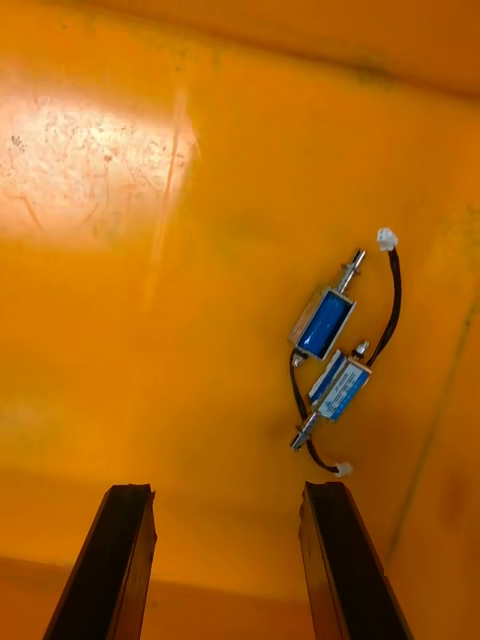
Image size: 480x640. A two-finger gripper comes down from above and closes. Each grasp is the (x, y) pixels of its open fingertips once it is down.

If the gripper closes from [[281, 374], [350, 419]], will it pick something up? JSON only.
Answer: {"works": true}

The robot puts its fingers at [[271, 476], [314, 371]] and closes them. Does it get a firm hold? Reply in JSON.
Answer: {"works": false, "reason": "finger_hits_object"}

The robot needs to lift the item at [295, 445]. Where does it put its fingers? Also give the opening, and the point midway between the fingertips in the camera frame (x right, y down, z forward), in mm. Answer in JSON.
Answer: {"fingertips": [[288, 373], [346, 418]], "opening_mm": 37, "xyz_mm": [42, 41, 187]}

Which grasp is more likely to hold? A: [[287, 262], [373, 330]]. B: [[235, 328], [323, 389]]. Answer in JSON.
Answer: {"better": "A", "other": "slips"}

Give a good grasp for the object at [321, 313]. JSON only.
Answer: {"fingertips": [[286, 361], [348, 272]]}

